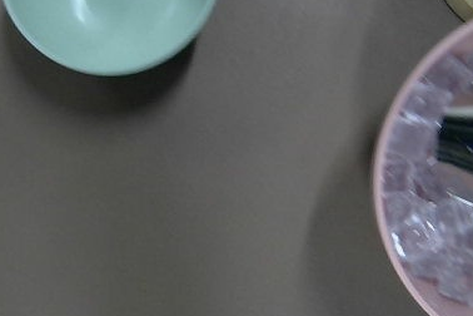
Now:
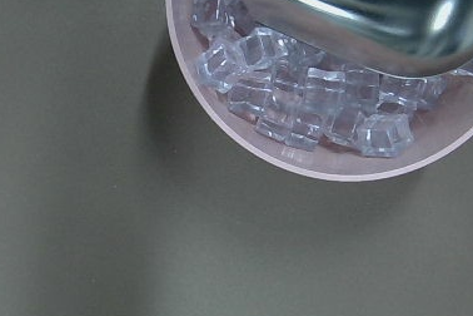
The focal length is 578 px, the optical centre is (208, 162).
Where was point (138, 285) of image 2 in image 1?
out of view
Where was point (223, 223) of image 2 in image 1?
out of view
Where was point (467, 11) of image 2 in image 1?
out of view
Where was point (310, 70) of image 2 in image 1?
out of view
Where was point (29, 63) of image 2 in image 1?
[193, 213]
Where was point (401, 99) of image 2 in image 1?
out of view
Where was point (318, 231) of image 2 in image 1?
out of view
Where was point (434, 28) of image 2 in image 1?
out of view
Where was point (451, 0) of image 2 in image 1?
out of view
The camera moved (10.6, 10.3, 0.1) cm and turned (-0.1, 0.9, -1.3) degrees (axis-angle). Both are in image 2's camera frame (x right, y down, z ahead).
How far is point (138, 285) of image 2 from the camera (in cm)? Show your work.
Match in image 1: out of view, so can't triangulate
Estimated depth: about 40.4 cm
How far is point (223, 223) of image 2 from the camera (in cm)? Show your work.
Match in image 1: out of view, so can't triangulate
Estimated depth: about 40.3 cm
